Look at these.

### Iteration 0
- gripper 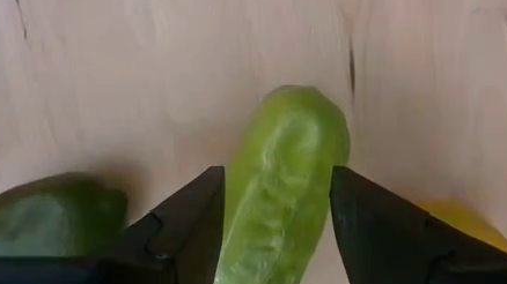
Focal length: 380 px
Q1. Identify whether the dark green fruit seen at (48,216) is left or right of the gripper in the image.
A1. left

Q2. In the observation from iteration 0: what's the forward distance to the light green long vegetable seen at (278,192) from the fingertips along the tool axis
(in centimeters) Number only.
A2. 3.2


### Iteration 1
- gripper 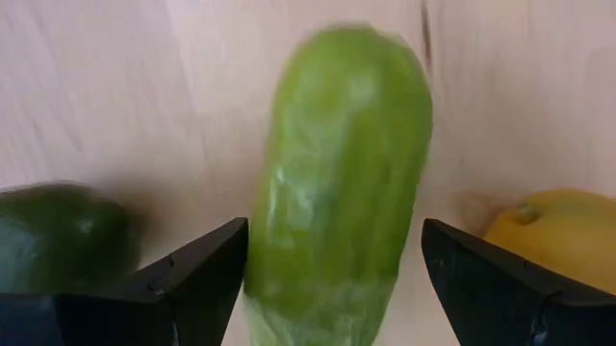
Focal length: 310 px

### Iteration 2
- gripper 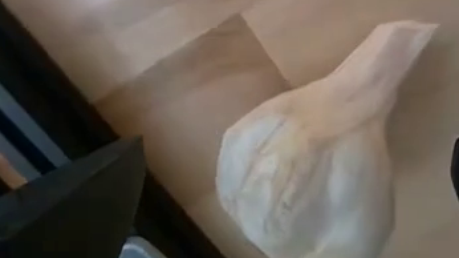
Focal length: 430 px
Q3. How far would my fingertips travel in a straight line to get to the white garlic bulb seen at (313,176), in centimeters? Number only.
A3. 1.6


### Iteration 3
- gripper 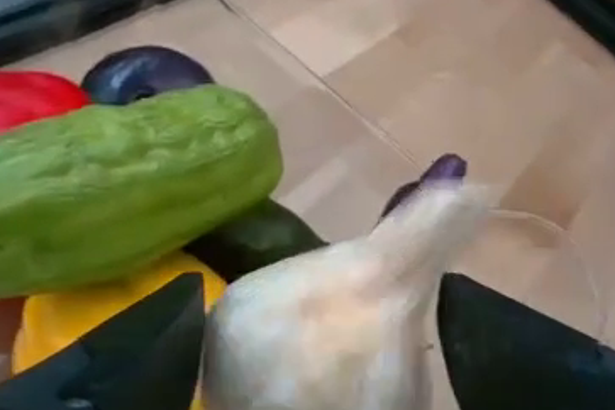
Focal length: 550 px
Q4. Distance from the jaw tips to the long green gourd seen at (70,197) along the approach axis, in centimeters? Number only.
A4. 2.5

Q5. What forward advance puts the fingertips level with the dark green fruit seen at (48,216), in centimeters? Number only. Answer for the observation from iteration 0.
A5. 3.3

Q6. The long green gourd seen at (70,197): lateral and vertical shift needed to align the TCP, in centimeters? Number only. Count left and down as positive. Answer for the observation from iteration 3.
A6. 5.9, -1.2

